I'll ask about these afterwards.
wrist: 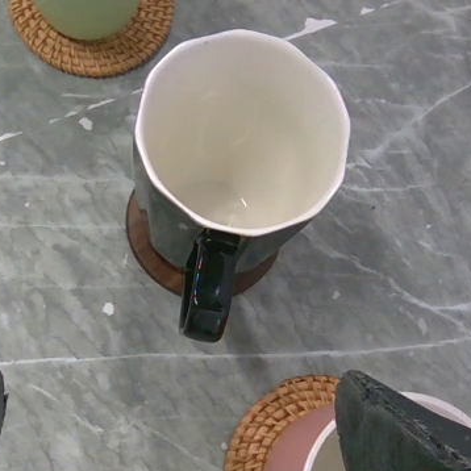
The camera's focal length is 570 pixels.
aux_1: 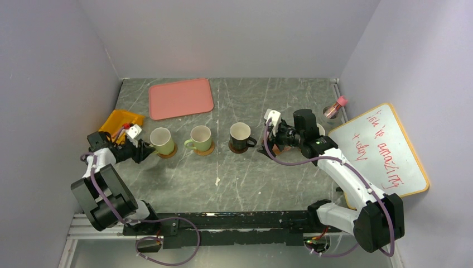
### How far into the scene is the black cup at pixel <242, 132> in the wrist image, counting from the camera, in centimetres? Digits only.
26.6

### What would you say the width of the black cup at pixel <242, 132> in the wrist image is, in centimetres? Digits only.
7.4

